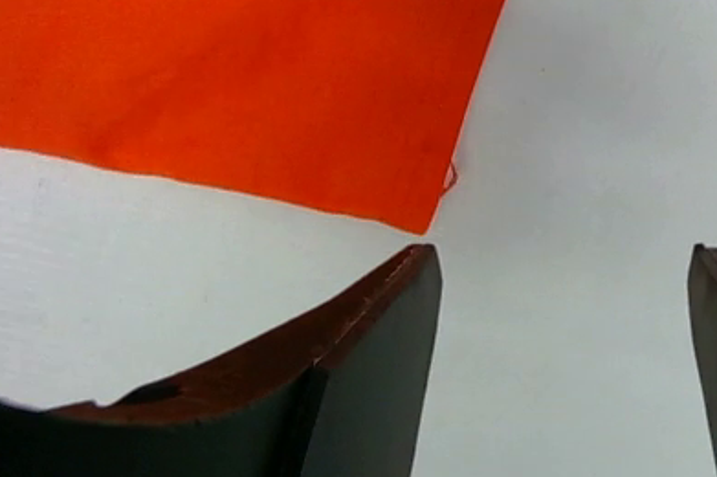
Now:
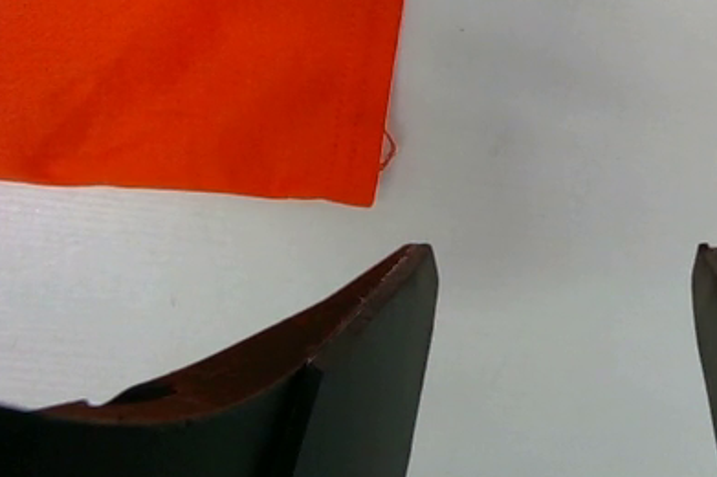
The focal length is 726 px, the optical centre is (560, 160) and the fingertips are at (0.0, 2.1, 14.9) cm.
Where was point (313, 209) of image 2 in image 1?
[366, 228]
